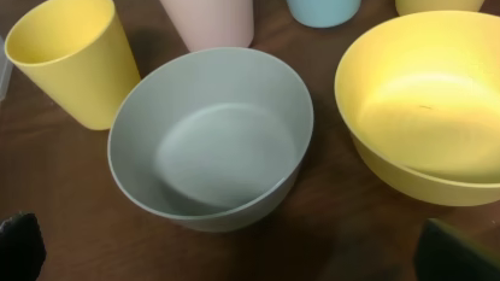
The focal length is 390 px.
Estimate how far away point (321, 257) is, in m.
0.20
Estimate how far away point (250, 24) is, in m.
0.31
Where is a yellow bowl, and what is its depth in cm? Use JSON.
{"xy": [469, 99], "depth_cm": 24.3}
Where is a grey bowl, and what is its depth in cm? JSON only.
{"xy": [211, 133], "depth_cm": 27.3}
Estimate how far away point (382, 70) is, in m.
0.25
